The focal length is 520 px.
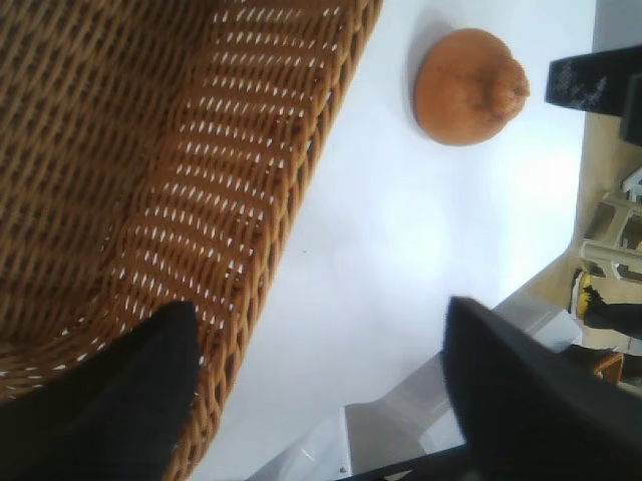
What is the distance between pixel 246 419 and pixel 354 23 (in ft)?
0.912

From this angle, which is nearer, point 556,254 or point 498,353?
point 498,353

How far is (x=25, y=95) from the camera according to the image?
0.213 m

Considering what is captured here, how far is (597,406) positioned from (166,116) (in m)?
0.233

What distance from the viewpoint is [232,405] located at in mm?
356

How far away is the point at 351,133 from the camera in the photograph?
1.228 ft

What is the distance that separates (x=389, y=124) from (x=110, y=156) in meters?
0.222

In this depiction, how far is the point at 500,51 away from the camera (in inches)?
14.83

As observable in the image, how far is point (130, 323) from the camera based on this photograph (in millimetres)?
243

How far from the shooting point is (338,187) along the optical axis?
379mm

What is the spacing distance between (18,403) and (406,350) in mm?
441

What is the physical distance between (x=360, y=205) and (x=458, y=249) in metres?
0.157

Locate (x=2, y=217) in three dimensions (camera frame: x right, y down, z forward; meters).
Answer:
(-0.135, -0.004, 0.217)

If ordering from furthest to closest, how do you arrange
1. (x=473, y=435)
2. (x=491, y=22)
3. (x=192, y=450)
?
(x=491, y=22) > (x=192, y=450) > (x=473, y=435)

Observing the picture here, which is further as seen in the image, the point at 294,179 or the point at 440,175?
the point at 440,175

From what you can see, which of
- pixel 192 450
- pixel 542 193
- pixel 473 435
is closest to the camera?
pixel 473 435

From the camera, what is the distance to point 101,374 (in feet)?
0.276

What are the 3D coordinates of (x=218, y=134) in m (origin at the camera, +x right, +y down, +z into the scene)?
(-0.051, -0.043, 0.243)

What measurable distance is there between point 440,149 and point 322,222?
142 millimetres

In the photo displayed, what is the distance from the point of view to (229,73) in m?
0.248

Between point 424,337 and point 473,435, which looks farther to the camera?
point 424,337

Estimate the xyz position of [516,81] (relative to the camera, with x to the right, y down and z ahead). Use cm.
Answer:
(13.0, -10.1, 36.0)

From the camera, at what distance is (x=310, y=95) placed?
0.219 meters
